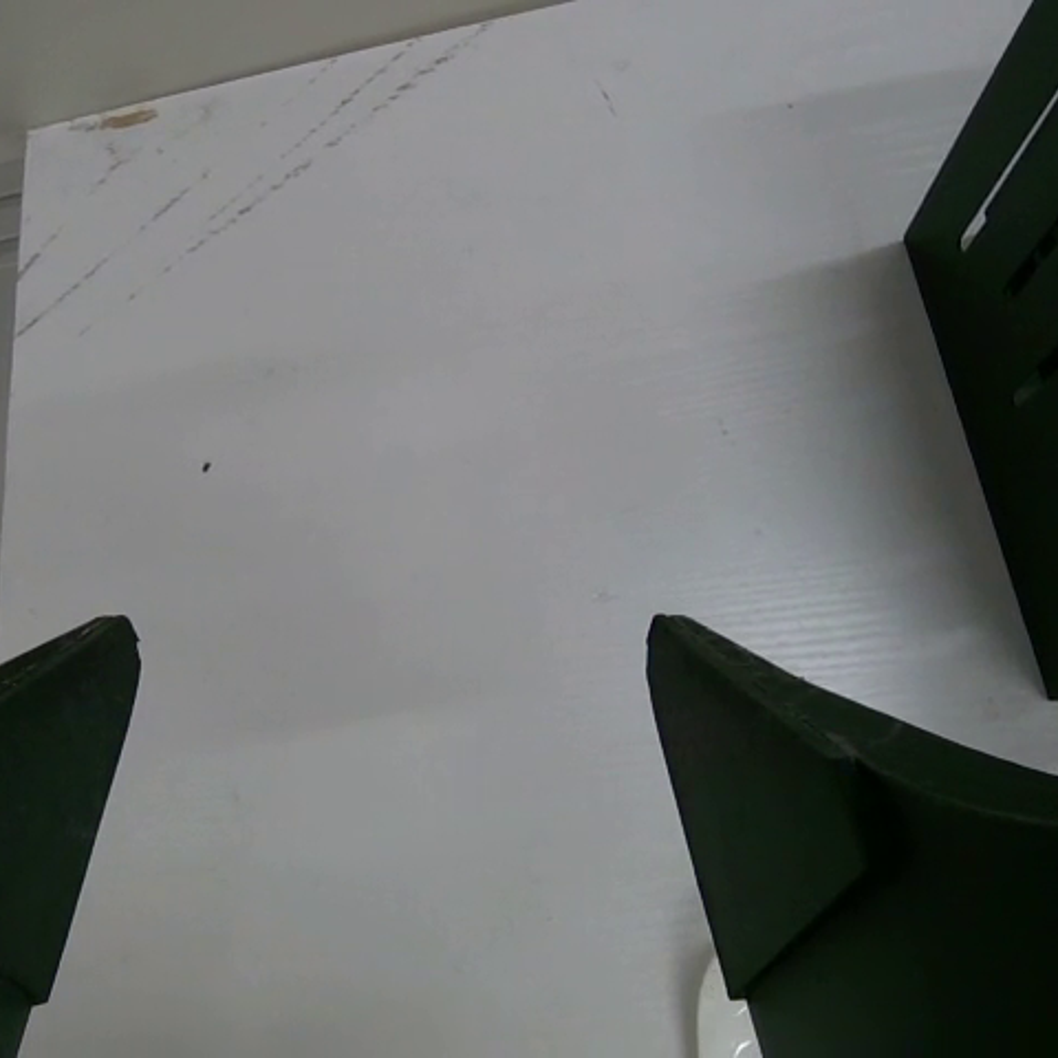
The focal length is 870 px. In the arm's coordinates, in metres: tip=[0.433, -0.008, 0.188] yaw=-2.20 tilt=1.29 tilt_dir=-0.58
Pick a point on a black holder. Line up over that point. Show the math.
Black holder: pixel (1012, 241)
Going straight down, the gripper lands at: (486, 769)
Offset right in the picture ≈ 0.181 m
Offset up in the picture ≈ 0.149 m
Picture right, in the arm's axes = (cos(yaw), sin(yaw)) = (cos(-2.20), sin(-2.20)) = (-0.589, -0.808)
Picture up, in the arm's axes = (-sin(yaw), cos(yaw)) = (0.808, -0.589)
Move = offset right × picture right + offset up × picture up = 0.181 × (-0.589, -0.808) + 0.149 × (0.808, -0.589) = (0.014, -0.234) m
Goal = tip + move = (0.433, -0.008) + (0.014, -0.234) = (0.447, -0.242) m
Length of the move = √(0.014² + (-0.234)²) = 0.234 m
Lined up before moving (within 0.02 m)? 0.234 ≥ 0.02, so no
